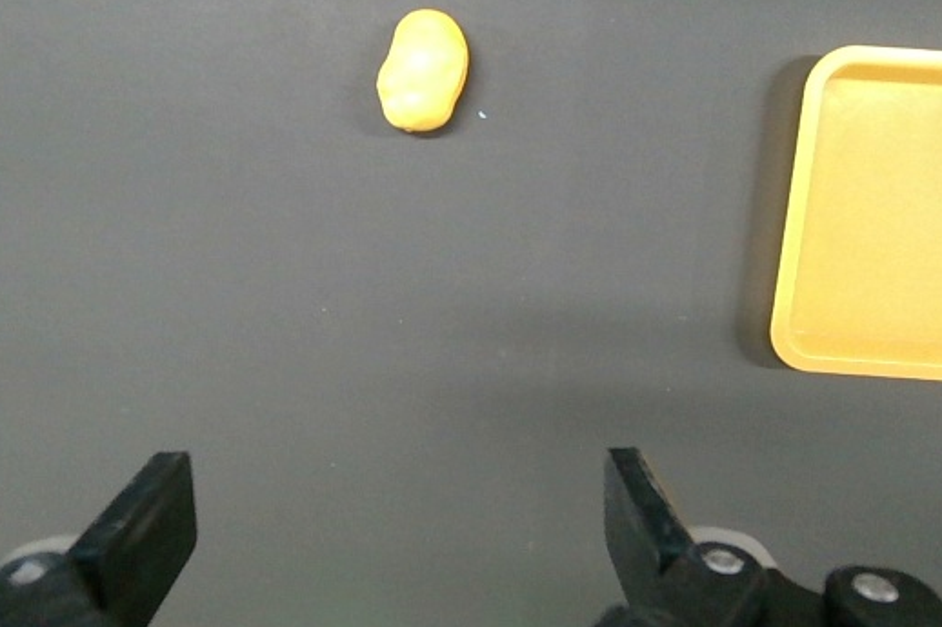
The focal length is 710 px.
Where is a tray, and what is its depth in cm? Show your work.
Pixel: (899, 284)
Edges: (895, 377), (915, 50)
Apparent size = √((915 - 895)² + (377 - 50)²) = 328 px
Actual size ≈ 26.2 cm
Depth = focal length · actual size / apparent size = 710 · 26.2 / 328 = 56.7 cm
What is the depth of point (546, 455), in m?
0.622
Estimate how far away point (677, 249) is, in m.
0.589
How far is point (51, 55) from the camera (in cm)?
58.1
